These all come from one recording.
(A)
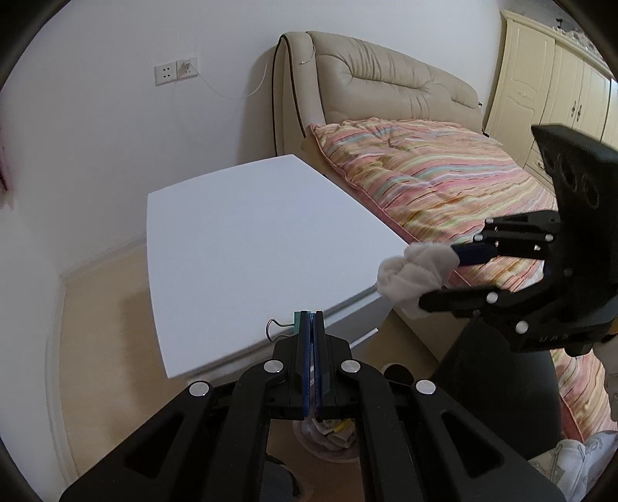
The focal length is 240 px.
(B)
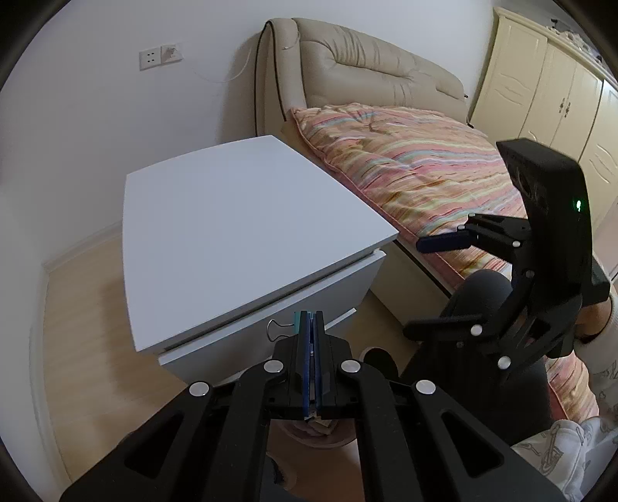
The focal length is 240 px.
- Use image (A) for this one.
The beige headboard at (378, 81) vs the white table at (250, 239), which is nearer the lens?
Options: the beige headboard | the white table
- the white table
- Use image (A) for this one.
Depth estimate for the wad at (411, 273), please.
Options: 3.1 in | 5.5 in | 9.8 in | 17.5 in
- 5.5 in
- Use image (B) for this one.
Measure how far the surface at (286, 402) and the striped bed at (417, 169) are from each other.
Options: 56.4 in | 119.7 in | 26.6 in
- 26.6 in
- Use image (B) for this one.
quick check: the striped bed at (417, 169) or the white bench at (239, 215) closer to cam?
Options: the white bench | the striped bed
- the white bench
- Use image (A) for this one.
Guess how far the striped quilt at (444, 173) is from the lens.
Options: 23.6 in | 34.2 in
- 23.6 in
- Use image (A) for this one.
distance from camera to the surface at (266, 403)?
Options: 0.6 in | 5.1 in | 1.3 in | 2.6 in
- 2.6 in
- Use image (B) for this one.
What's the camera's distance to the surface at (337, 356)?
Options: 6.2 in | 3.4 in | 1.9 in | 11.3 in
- 3.4 in
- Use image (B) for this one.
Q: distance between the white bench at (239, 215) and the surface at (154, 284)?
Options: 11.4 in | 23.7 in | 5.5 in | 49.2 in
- 5.5 in
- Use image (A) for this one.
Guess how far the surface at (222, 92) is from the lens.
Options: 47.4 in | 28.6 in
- 28.6 in
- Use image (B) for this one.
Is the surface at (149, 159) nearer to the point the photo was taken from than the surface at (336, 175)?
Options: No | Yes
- No
